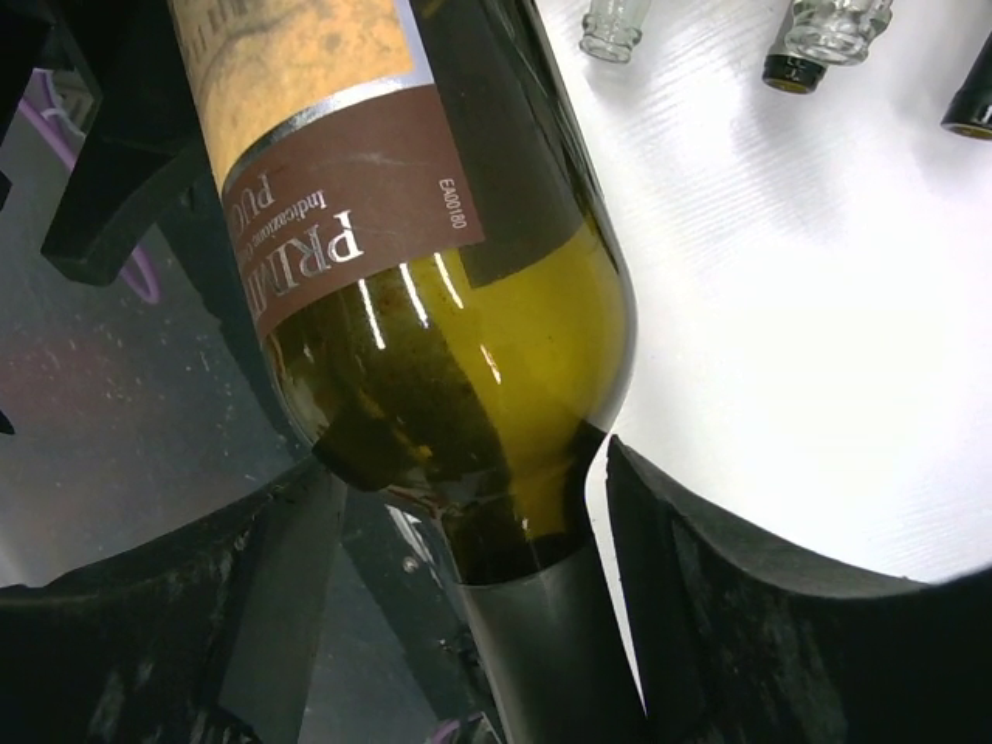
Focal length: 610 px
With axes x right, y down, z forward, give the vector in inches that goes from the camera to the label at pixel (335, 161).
(-1.0, -1.3, 3.8)

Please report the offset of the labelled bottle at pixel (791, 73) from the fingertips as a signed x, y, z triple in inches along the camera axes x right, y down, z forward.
(5.7, -6.5, 5.5)

